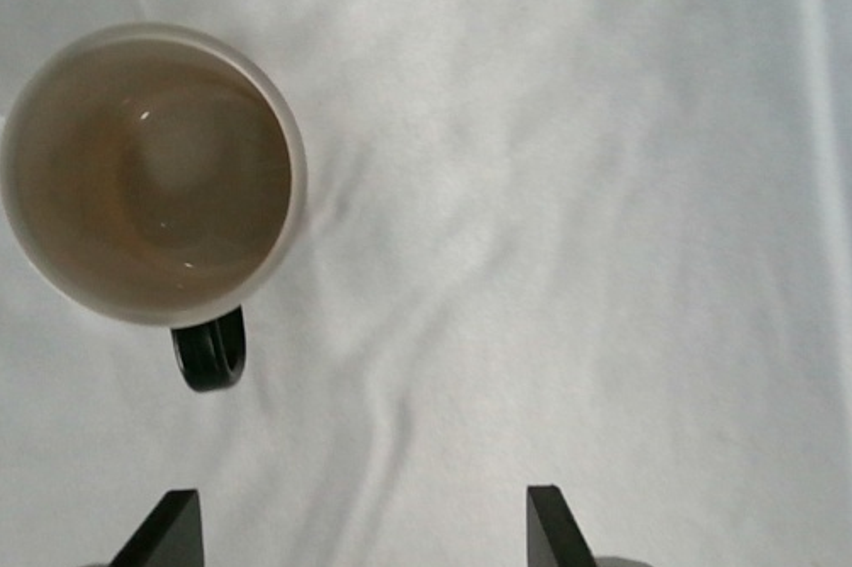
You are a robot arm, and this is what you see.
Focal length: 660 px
The axial distance from the jaws to the mug located at [153, 174] is 12.8 cm.
The mug located at [153, 174] is positioned to the gripper's left.
In the wrist camera image, pointing straight at the mug located at [153, 174] requires the gripper to move up.
